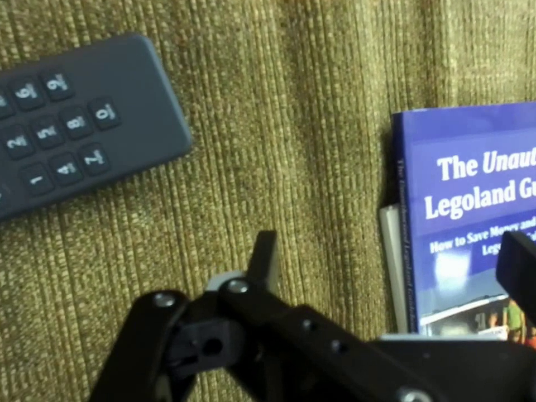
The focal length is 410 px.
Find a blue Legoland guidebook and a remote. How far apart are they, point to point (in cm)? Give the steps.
Blue Legoland guidebook: pixel (505, 166), depth ≈ 21.5 cm
Remote: pixel (63, 123), depth ≈ 13.7 cm
Offset in the image plane ≈ 18.5 cm
Depth offset = 21.5 − 13.7 = 7.8 cm
Total distance = √(offset in the image plane² + depth offset²) = √(18.5² + 7.8²) = 20.1 cm
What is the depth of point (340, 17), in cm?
17.9
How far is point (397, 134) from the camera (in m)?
0.191
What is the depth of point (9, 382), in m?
0.155
